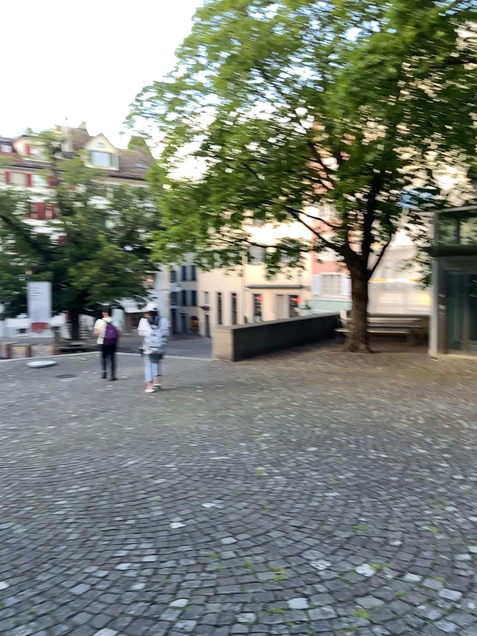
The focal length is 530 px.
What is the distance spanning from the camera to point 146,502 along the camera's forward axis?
12.2ft

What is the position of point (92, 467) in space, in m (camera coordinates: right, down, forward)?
(-1.27, 1.36, 4.65)

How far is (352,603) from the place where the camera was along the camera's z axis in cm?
234

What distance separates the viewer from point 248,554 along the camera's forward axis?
284 centimetres

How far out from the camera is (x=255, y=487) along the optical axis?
12.9ft

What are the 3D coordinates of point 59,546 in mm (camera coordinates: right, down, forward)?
(-1030, 1364, 3082)

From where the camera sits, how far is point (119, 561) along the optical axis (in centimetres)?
284

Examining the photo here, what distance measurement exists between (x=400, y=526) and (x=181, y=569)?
1.29 meters

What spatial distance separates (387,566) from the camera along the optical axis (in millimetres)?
2635

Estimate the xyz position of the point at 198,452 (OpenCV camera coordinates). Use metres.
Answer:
(-0.36, 1.32, 4.97)

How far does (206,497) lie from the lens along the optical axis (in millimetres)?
3770

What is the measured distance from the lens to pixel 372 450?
4742 millimetres

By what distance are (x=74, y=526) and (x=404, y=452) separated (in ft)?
9.09

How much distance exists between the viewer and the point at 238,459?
4.68m
